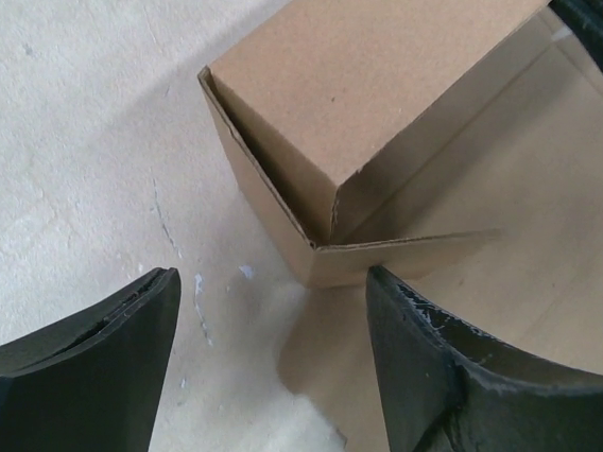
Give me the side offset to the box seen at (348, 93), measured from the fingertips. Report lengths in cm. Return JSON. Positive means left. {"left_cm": -2.0}
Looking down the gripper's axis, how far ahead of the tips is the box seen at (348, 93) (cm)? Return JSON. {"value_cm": 0.7}
